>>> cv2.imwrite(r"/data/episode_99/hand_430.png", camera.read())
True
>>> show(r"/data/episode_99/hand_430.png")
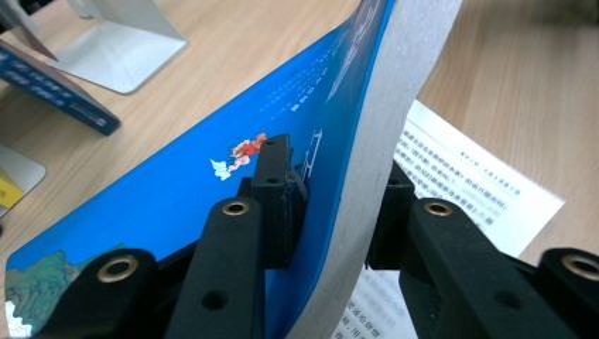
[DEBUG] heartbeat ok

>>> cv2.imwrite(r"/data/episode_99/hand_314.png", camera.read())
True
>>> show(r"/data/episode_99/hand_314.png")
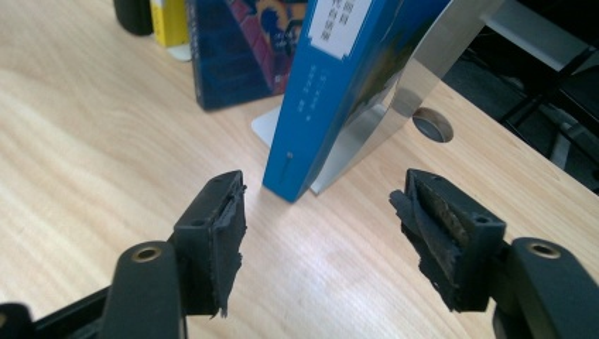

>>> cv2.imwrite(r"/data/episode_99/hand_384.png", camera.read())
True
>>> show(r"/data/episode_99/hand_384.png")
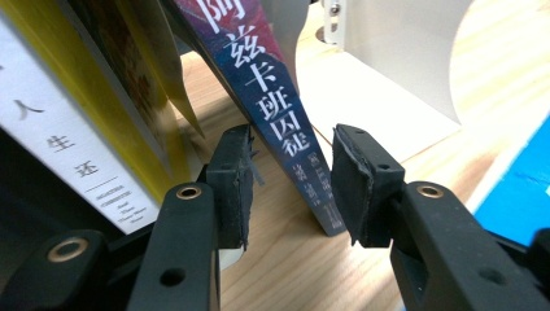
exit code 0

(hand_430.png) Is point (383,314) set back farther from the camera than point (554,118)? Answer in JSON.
{"value": false}
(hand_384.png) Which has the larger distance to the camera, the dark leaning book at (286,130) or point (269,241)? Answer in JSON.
{"value": "point (269,241)"}
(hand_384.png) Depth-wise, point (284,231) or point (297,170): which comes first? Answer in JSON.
{"value": "point (297,170)"}
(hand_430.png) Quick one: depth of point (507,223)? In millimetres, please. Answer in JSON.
{"value_mm": 171}
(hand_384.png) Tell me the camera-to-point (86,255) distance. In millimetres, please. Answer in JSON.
{"value_mm": 55}
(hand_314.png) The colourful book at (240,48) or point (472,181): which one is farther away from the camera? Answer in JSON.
{"value": "point (472,181)"}
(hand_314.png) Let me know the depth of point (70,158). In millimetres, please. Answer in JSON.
{"value_mm": 199}
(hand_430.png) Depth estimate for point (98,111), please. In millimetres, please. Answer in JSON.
{"value_mm": 233}
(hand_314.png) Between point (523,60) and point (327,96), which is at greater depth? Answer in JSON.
{"value": "point (523,60)"}
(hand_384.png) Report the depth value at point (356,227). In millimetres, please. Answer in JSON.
{"value_mm": 88}
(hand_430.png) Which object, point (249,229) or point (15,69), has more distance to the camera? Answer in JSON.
{"value": "point (15,69)"}
